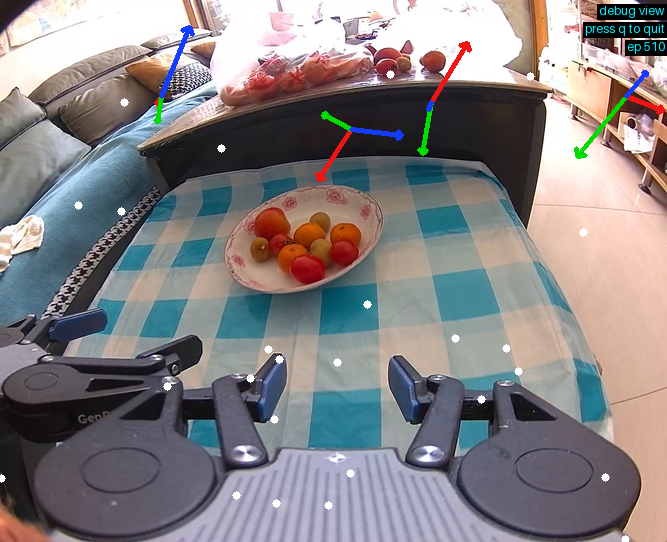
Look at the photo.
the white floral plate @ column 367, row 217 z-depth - 35.0 centimetres
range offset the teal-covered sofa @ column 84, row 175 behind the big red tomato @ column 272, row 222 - 5.4 centimetres
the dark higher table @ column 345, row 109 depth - 36.9 centimetres
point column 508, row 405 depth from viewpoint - 7.2 centimetres
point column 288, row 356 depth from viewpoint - 27.4 centimetres
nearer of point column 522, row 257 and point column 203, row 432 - point column 203, row 432
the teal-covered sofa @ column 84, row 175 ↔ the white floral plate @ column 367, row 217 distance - 51.8 centimetres
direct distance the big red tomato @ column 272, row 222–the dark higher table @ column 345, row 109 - 18.9 centimetres
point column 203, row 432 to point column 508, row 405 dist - 24.8 centimetres
